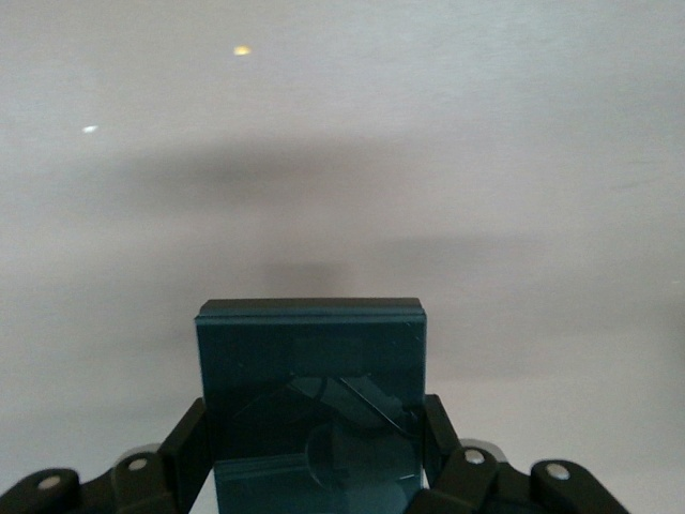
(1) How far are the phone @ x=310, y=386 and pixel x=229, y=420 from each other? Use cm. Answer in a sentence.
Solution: Going straight from the phone @ x=310, y=386 to pixel x=229, y=420 covers 3.1 centimeters.
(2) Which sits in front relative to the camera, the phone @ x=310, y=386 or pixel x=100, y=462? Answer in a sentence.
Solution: Comparing how far the phone @ x=310, y=386 and pixel x=100, y=462 are from the camera, the nearer is the phone @ x=310, y=386.
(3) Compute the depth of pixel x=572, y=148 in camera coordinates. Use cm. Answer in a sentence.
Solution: The estimated depth of pixel x=572, y=148 from the camera is 19.4 centimeters.
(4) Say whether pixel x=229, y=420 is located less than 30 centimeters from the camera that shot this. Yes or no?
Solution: Yes.
